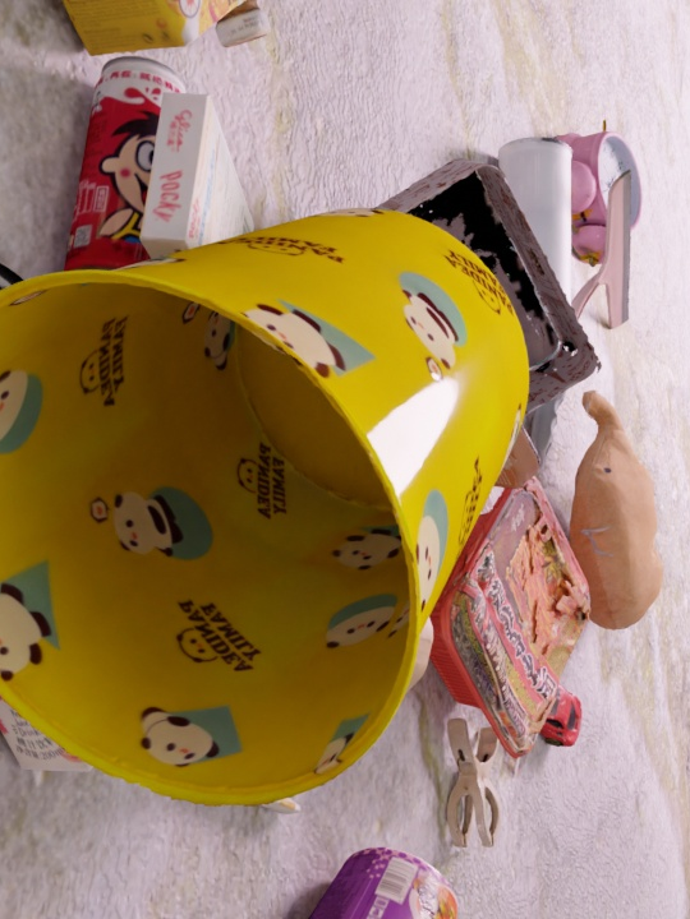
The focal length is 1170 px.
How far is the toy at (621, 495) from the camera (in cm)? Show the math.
Edge pixels: (593, 390), (620, 630)
Physical span across the line of sight ~ 22.8 cm
Span in the image = sqrt((620 - 593)**2 + (630 - 390)**2) = 242 px
Depth = focal length * physical span / span in the image = 1170 * 22.8 / 242 = 110.2 cm
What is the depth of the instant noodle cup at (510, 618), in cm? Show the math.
Edge pixels: (535, 479), (511, 757)
Physical span across the line of sight ~ 22.2 cm
Span in the image = sqrt((535 - 511)**2 + (757 - 479)**2) = 279 px
Depth = focal length * physical span / span in the image = 1170 * 22.2 / 279 = 93.1 cm
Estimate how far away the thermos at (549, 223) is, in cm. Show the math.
Edge pixels: (564, 143), (564, 294)
Physical span across the line of sight ~ 13.4 cm
Span in the image = 294 - 143 = 151 px
Depth = focal length * physical span / span in the image = 1170 * 13.4 / 151 = 103.8 cm
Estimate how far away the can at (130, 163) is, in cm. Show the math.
Edge pixels: (148, 58), (99, 268)
Physical span across the line of sight ~ 12.1 cm
Span in the image = sqrt((148 - 99)**2 + (268 - 58)**2) = 216 px
Depth = focal length * physical span / span in the image = 1170 * 12.1 / 216 = 65.5 cm
